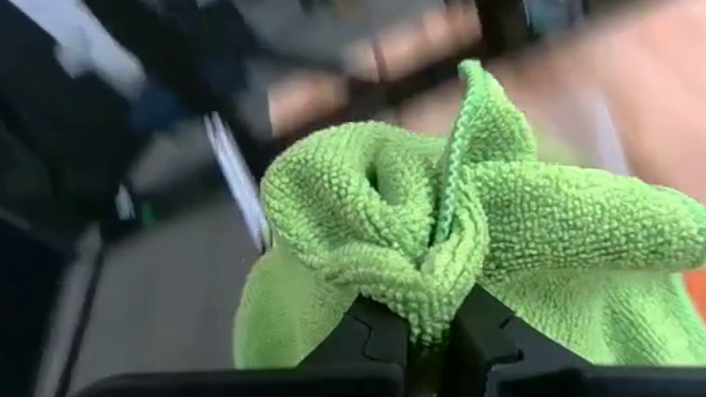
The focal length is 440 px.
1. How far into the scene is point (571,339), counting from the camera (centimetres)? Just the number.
11
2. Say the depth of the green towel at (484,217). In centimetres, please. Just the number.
10
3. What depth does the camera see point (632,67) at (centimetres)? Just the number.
45
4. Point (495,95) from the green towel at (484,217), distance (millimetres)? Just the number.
29
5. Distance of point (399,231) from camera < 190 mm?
yes
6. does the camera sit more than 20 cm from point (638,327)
no
